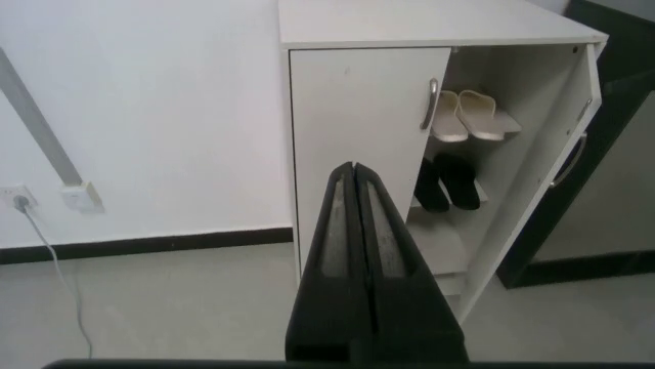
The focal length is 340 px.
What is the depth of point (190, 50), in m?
0.754
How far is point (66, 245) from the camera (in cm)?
109.3
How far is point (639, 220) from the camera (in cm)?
97.3
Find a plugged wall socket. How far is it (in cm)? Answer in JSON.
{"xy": [80, 196], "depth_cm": 94.5}
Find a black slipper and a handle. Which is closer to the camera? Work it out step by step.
Black slipper: at (455, 172), depth ≈ 94.1 cm
Handle: at (433, 81), depth ≈ 54.8 cm
Compare the depths: 54.8 < 94.1
Closer: handle
